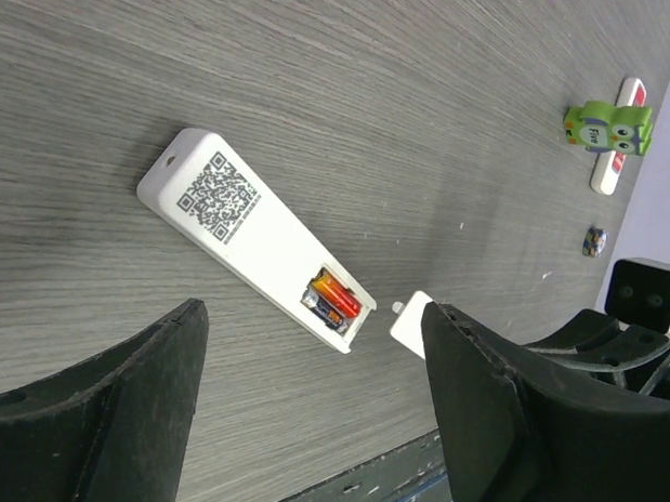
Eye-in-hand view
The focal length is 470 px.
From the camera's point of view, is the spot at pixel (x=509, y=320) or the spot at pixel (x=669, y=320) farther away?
spot at pixel (x=509, y=320)
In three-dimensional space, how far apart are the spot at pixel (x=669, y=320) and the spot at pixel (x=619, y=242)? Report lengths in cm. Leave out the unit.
56.3
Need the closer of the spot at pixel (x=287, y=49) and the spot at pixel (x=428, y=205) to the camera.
spot at pixel (x=287, y=49)
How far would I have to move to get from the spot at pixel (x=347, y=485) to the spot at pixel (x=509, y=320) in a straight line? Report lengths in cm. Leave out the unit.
25.0
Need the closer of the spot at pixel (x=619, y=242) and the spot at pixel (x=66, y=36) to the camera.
spot at pixel (x=66, y=36)
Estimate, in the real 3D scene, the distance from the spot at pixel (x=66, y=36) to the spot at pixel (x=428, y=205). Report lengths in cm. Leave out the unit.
23.2
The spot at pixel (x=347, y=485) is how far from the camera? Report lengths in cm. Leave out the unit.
34.7
